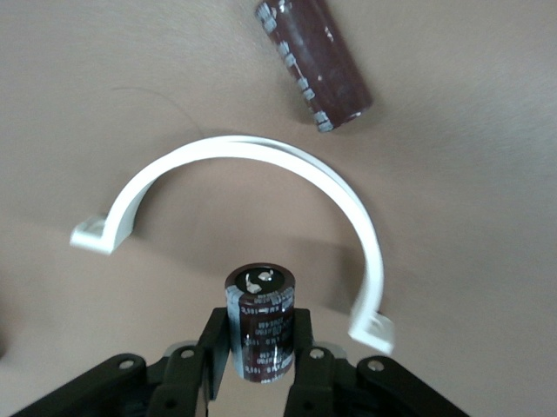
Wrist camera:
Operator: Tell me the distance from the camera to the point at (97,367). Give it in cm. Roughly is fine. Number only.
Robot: 11
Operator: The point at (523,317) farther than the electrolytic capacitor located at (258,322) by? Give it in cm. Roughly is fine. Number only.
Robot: 7
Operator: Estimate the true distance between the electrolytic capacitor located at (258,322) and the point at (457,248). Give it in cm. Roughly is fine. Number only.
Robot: 13
